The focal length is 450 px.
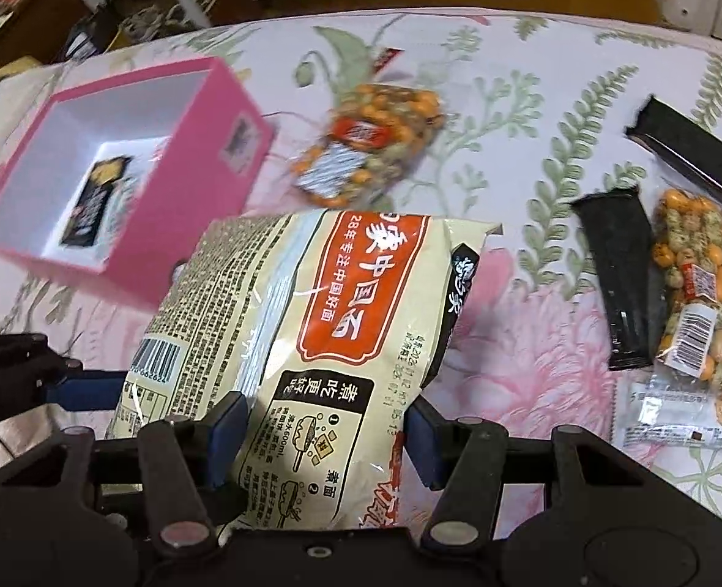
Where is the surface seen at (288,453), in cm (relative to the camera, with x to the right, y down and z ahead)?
(-2.2, 4.9, 13.2)

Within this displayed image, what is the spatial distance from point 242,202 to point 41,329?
10.93 inches

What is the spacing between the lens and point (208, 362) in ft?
0.511

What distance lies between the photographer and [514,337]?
0.292 m

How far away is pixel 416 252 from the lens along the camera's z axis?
16.0cm

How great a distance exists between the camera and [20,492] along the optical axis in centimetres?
5.0

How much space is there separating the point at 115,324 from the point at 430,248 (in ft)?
1.130

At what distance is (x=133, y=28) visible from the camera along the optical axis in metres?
1.335

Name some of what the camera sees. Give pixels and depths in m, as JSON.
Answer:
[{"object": "floral tabletop", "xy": [539, 77], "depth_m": 0.364}]

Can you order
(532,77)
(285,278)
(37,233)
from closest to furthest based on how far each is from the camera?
(285,278) < (532,77) < (37,233)

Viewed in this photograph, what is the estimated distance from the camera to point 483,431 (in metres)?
0.094

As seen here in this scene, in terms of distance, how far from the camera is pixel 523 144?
342 millimetres

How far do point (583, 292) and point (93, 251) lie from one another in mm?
471

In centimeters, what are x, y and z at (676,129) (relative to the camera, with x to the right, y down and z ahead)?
(26.2, -13.3, 29.0)

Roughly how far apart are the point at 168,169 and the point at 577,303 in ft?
1.000

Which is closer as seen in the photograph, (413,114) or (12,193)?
(413,114)

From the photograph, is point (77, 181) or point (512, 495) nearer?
point (512, 495)

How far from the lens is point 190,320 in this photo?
0.168m
